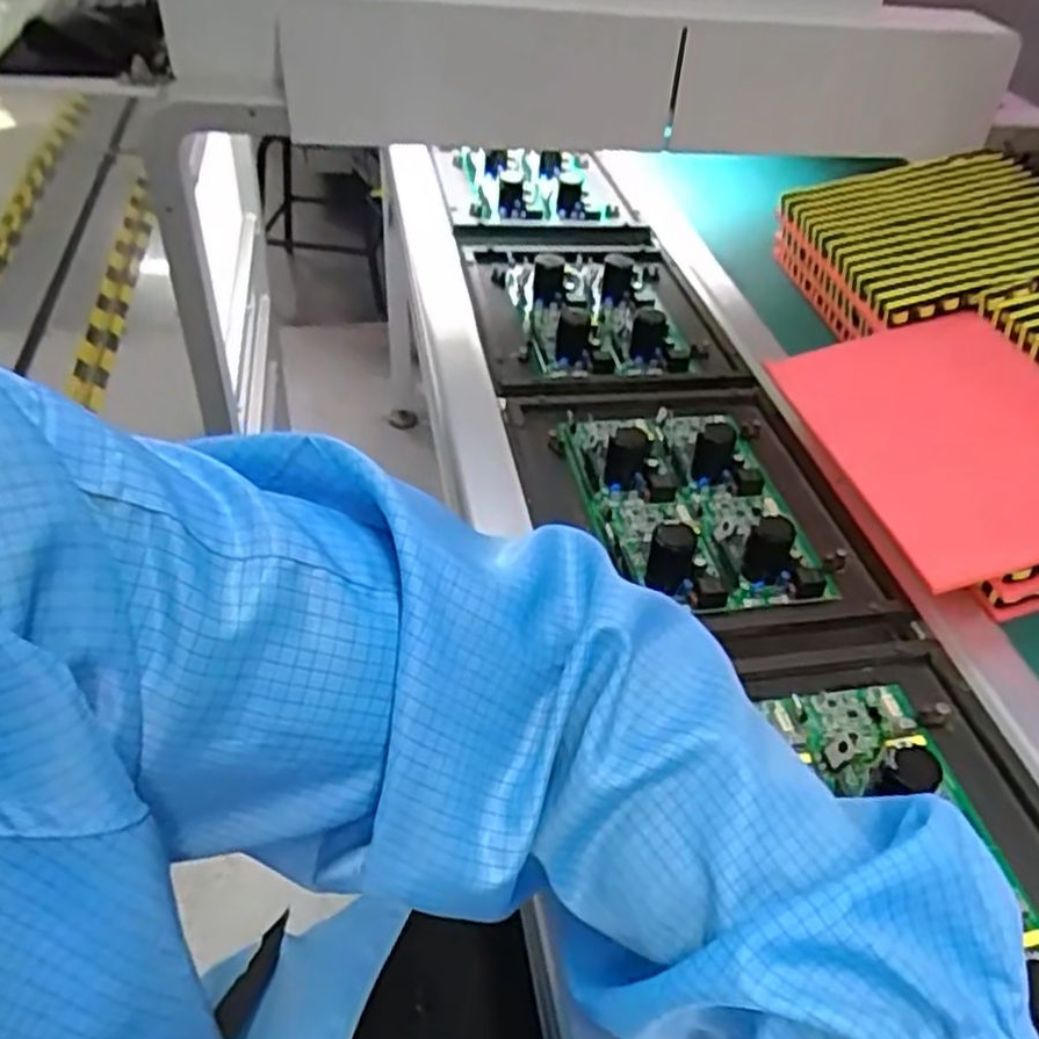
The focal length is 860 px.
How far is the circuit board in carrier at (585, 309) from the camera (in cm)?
84.0
